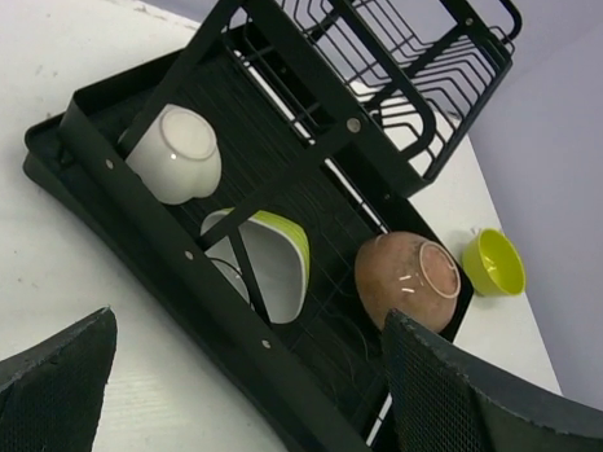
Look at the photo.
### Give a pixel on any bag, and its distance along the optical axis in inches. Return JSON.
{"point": null, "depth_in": null}

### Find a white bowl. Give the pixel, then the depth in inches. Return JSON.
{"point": [176, 154], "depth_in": 16.8}

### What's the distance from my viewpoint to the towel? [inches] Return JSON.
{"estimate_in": null}

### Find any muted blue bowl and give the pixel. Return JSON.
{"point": null}

